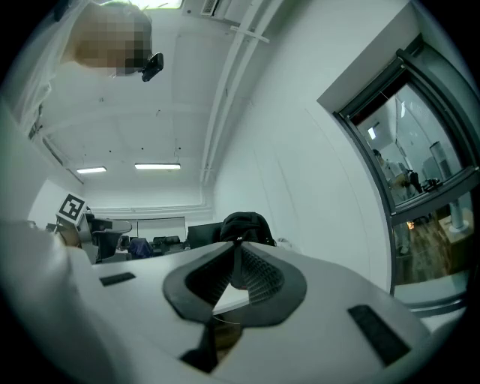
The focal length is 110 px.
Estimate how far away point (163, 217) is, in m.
3.264
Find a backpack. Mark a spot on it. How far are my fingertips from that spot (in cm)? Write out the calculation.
Where the fingertips would meet: at (233, 243), depth ≈ 10.7 cm
Backpack: at (249, 226), depth ≈ 62.3 cm
Ahead = object depth - fingertip depth = 62.3 - 10.7 = 51.6 cm
Right of the fingertips ≈ 5.6 cm
Down from the fingertips ≈ 15.0 cm
Distance = √(ahead² + right² + down²) = √(51.6² + 5.6² + 15.0²) = 54.0 cm
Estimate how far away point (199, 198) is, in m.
3.816
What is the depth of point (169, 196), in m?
3.405
